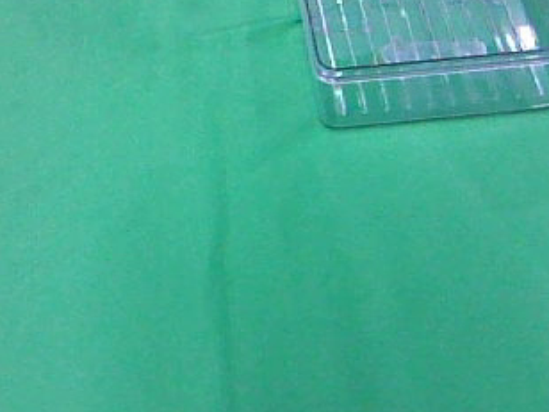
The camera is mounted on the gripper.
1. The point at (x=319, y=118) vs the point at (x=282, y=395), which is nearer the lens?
In this photo, of the point at (x=319, y=118) and the point at (x=282, y=395), the one closer to the camera is the point at (x=282, y=395).
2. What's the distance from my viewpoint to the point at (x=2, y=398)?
The scene depth at the point at (x=2, y=398) is 361 mm.
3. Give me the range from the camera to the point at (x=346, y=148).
In this image, the depth of the point at (x=346, y=148) is roughly 428 mm.
